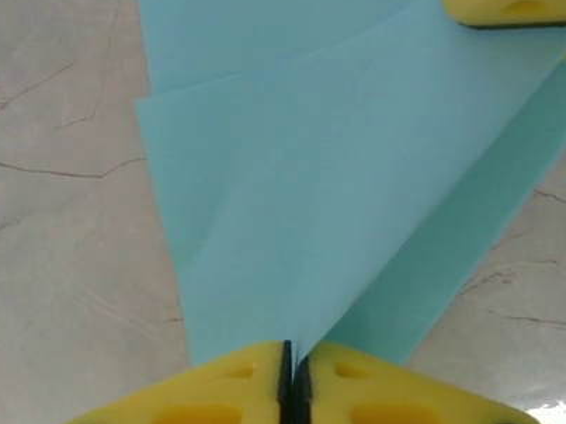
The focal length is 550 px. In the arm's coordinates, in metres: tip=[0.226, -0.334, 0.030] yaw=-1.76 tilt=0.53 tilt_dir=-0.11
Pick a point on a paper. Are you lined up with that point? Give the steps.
Paper: at (320, 117)
Spot straight below the gripper: (297, 349)
Gap right in the image ≈ 0.005 m
Gap up in the image ≈ 0.045 m
Image right, in the arm's axes = (cos(yaw), sin(yaw)) = (cos(-1.76), sin(-1.76)) = (-0.188, -0.982)
Image up, in the arm's axes = (-sin(yaw), cos(yaw)) = (0.982, -0.188)
Move = gap right × image right + gap up × image up = 0.005 × (-0.188, -0.982) + 0.045 × (0.982, -0.188) = (0.043, -0.013) m
Target = tip + move = (0.226, -0.334) + (0.043, -0.013) = (0.269, -0.347) m
Distance to move = √(0.043² + (-0.013)²) = 0.045 m
Lined up (within 0.02 m)? 0.045 ≥ 0.02, so no
